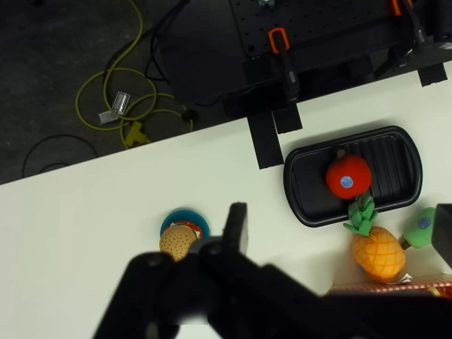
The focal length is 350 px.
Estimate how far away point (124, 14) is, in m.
1.49
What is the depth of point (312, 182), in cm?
66.5
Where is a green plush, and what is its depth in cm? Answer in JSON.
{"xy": [419, 229], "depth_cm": 62.8}
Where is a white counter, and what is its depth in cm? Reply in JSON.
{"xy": [86, 183], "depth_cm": 68.4}
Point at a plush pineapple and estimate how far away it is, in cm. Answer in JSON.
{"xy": [378, 254], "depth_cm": 59.8}
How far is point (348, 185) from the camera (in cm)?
59.8
